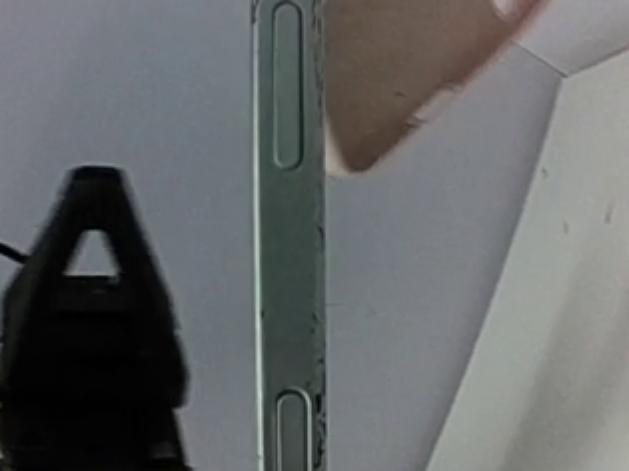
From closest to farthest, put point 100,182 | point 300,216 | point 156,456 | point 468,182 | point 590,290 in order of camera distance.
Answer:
point 300,216 < point 100,182 < point 156,456 < point 590,290 < point 468,182

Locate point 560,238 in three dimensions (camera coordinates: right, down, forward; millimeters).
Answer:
(232, 4, 622)

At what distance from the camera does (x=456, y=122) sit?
719mm

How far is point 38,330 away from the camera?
0.209 meters

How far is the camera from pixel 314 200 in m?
0.070

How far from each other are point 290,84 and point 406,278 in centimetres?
62.7

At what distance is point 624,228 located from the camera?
53.5 cm

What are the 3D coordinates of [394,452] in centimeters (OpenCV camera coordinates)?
(8.1, 21.9, 66.8)

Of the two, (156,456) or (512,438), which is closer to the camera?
(156,456)

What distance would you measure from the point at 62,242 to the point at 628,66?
1.969 feet

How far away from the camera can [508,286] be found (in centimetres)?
67.7

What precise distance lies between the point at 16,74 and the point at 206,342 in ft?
1.026

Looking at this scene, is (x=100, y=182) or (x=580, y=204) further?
(x=580, y=204)

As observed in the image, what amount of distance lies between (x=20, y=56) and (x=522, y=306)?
53.7cm

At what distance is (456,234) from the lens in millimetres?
707

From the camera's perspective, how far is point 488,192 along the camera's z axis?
0.720 meters

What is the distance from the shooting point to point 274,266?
7.1 cm

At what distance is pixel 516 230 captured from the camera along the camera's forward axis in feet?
2.329

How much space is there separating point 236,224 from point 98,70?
20.0cm

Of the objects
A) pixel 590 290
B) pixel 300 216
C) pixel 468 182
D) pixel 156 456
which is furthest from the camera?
pixel 468 182

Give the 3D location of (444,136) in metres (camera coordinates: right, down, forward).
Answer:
(0.138, -0.104, 0.714)

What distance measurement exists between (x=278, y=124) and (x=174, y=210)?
0.577m

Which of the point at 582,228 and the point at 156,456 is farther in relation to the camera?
the point at 582,228
